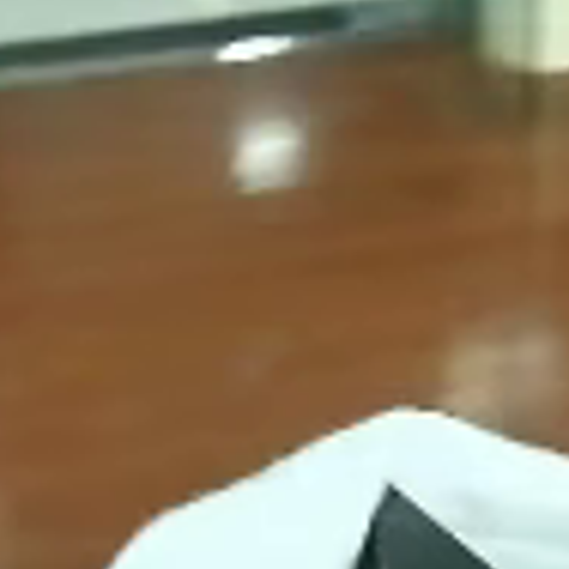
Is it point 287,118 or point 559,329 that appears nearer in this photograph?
point 559,329

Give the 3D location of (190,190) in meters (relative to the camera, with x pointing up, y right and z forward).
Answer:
(0.087, -0.087, 1.362)

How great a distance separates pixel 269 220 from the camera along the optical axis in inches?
51.74

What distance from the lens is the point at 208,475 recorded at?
104.8 centimetres

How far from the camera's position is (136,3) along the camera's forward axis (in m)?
1.565

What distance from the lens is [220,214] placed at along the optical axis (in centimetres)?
132.8

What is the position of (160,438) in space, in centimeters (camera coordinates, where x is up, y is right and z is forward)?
(-11.5, -9.2, 108.3)

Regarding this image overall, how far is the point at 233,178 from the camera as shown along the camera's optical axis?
1377mm

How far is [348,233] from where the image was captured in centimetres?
129.5

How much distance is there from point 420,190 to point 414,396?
0.967ft

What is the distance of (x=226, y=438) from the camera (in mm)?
1079

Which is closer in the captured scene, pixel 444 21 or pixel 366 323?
pixel 366 323

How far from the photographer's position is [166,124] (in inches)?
57.65

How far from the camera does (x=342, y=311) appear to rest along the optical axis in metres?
1.200

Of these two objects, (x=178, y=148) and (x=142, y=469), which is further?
(x=178, y=148)

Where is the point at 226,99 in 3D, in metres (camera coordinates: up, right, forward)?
(0.189, -0.058, 1.497)

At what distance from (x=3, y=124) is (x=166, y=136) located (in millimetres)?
170

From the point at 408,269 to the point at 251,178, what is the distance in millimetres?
208

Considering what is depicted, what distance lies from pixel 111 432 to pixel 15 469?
76 millimetres

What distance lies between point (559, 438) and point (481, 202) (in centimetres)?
32.3

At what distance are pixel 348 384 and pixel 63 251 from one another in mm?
315
